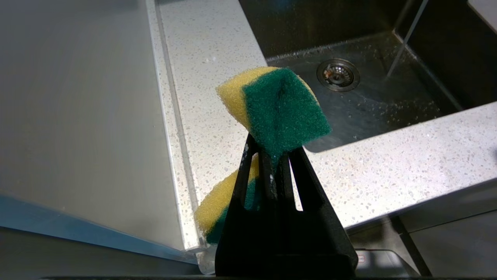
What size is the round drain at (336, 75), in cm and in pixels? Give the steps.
True size ≈ 11.2 cm
Endpoints: (317, 75), (358, 75)
Size in pixels = 358 - 317 = 41 px
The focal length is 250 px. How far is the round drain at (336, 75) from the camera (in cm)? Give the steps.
Depth = focal length · true size / size in pixels = 250 · 11.2 / 41 = 68.3 cm
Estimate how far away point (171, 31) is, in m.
0.428
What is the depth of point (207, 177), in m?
0.325
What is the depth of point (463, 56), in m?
0.560
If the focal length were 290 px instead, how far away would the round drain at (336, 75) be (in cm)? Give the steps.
Depth = focal length · true size / size in pixels = 290 · 11.2 / 41 = 79.2 cm
